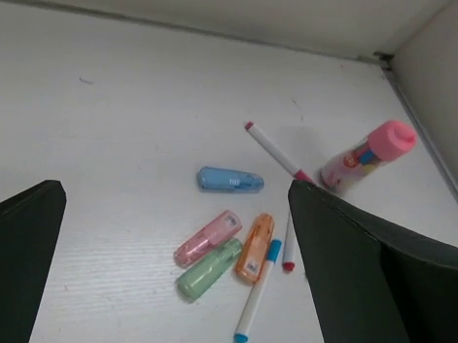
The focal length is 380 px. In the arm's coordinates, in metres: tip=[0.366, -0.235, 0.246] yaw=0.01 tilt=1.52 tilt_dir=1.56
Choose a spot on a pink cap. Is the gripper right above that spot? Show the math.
Pink cap: at (392, 140)
Spot straight below the gripper: (85, 313)
Gap right in the picture ≈ 0.297 m
Gap up in the picture ≈ 0.182 m
Picture right, in the arm's axes = (cos(yaw), sin(yaw)) = (cos(0.01), sin(0.01)) = (1.000, 0.010)
Picture up, in the arm's axes = (-sin(yaw), cos(yaw)) = (-0.010, 1.000)
Move = gap right · picture right + gap up · picture up = 0.297 · (1.000, 0.010) + 0.182 · (-0.010, 1.000) = (0.295, 0.185) m
Target = tip + move = (0.366, -0.235) + (0.295, 0.185) = (0.661, -0.050) m
Length of the move = √(0.295² + 0.185²) = 0.348 m
Lined up (within 0.02 m)? 0.348 ≥ 0.02, so no
